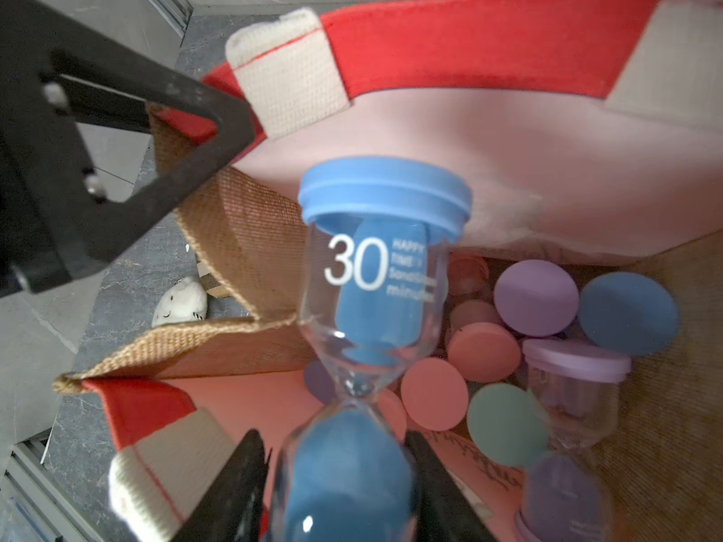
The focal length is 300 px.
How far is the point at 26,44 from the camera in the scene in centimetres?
6.5

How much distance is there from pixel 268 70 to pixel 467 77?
6.3 centimetres

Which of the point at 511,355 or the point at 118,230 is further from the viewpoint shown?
the point at 511,355

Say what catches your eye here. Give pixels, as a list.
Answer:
- blue hourglass [372, 281]

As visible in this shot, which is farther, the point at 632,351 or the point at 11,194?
the point at 632,351

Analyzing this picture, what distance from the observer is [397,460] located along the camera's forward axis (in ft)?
0.243

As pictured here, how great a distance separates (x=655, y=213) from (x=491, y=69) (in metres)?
0.102

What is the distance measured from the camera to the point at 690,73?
0.074m

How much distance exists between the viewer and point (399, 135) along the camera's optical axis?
11.2 centimetres

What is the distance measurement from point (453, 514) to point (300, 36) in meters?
0.123

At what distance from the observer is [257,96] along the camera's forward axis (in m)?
0.105

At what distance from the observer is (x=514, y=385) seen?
196 millimetres

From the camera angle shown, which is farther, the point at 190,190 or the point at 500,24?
the point at 190,190

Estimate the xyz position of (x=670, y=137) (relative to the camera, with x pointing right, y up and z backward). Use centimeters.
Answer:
(8.6, 3.5, -9.1)

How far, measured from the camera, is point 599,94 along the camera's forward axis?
83mm

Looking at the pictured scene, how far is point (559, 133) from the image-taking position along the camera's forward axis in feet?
0.318

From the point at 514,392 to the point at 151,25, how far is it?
0.668m

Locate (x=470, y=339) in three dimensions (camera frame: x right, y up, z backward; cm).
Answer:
(6.9, -4.1, -19.9)
